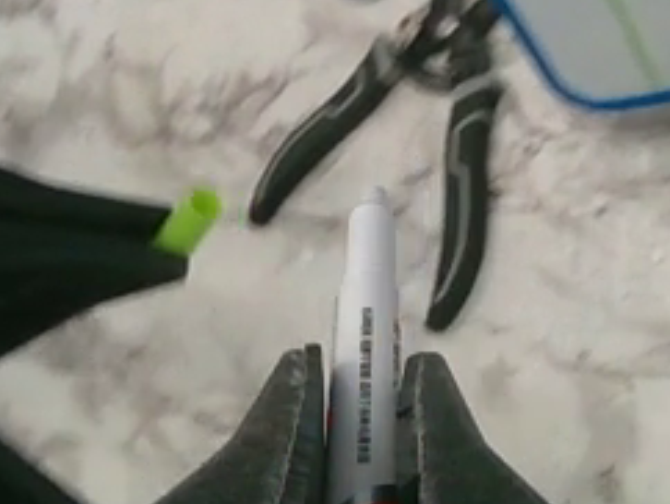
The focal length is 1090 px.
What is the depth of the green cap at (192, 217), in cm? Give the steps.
Real size ≈ 2.1 cm
Endpoints: (168, 250), (211, 192)
Apparent size = √((211 - 168)² + (250 - 192)²) = 72 px
Distance from the camera = focal length × real size / apparent size = 1090 × 2.1 / 72 = 31.8 cm
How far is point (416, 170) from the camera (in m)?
0.458
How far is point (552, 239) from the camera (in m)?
0.412
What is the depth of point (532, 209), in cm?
42.0
